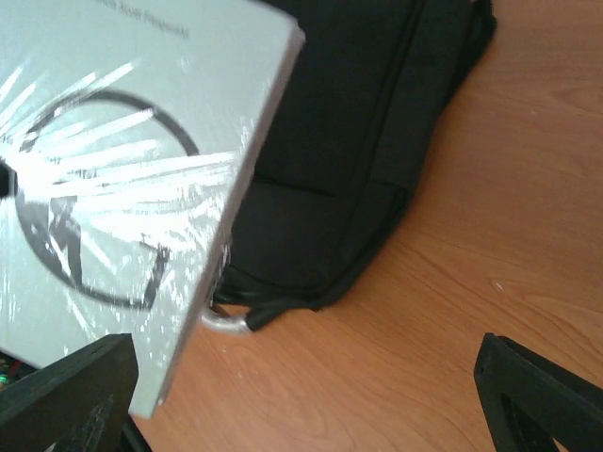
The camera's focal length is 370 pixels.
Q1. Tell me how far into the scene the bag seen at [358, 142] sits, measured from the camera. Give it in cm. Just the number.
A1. 36.2

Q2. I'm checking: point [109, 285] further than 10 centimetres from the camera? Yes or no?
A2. yes

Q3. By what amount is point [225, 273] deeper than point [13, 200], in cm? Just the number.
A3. 19.3

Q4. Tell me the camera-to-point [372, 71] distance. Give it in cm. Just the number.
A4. 38.0

